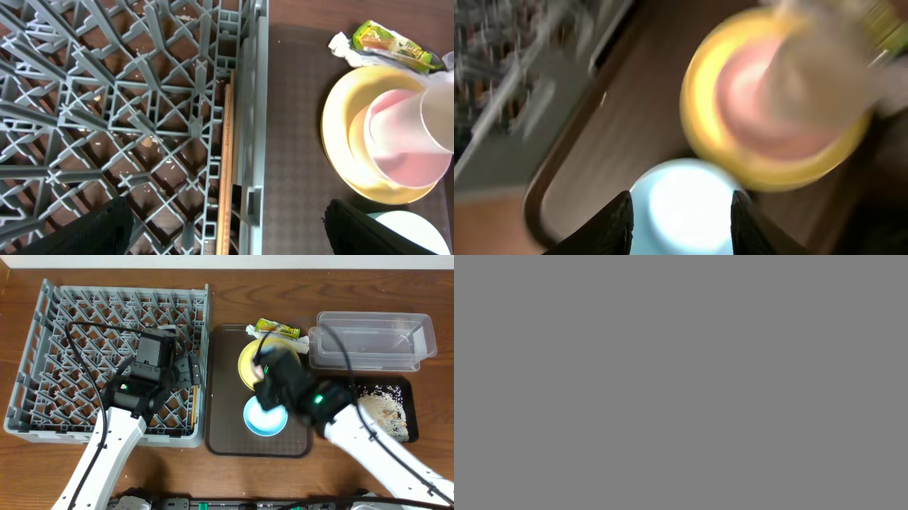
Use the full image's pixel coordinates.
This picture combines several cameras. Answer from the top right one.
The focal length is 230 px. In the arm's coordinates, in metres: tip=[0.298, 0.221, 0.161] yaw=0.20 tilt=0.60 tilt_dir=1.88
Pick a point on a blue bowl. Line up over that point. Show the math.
Blue bowl: pixel (684, 204)
Where the gripper would land: (689, 184)
Error right in the picture ≈ -0.006 m
Error up in the picture ≈ -0.022 m
Picture right, in the arm's axes = (cos(yaw), sin(yaw)) = (cos(0.20), sin(0.20)) = (0.980, 0.199)
Picture up, in the arm's axes = (-sin(yaw), cos(yaw)) = (-0.199, 0.980)
Move = error right × picture right + error up × picture up = -0.006 × (0.980, 0.199) + (-0.022) × (-0.199, 0.980) = (-0.002, -0.023) m
New position = tip + move = (0.298, 0.221) + (-0.002, -0.023) = (0.296, 0.198) m
Length of the move = √((-0.002)² + (-0.023)²) = 0.023 m
Lined up already (within 0.02 m)? 0.023 ≥ 0.02, so no
